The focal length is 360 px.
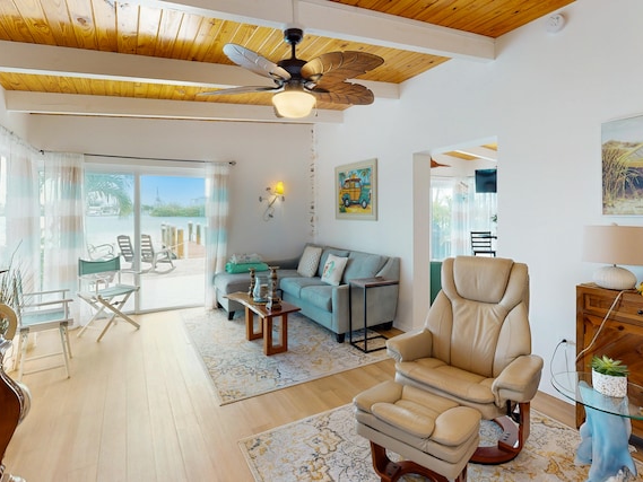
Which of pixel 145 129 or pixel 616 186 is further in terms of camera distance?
pixel 145 129

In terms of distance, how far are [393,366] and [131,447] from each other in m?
2.21

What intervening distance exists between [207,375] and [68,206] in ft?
10.2

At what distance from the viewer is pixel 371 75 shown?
3.95 m

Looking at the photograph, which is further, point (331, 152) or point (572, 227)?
point (331, 152)

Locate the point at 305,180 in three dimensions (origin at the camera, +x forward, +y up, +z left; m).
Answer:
(6.23, 1.07, 0.27)

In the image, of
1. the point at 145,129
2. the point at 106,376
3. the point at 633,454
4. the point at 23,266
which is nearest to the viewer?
the point at 633,454

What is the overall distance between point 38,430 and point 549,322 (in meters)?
3.76

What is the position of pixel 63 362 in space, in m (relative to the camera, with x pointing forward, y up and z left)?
(3.53, -1.19, 2.51)

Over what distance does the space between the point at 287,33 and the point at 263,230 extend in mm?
4016

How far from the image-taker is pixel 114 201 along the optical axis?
511 cm

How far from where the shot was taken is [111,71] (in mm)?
3113

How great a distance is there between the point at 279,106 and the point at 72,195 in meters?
3.82

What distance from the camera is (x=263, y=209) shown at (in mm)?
5951

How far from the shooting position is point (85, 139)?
15.9 feet

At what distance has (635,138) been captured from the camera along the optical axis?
221cm

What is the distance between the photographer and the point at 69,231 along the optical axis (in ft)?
15.3

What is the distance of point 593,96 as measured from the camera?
243cm

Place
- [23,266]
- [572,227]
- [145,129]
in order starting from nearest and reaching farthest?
[572,227] → [23,266] → [145,129]

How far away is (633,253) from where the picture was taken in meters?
2.04

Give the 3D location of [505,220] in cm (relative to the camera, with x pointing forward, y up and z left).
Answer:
(311, 18, -163)

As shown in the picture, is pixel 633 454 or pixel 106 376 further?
pixel 106 376

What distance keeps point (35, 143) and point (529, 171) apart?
18.6ft
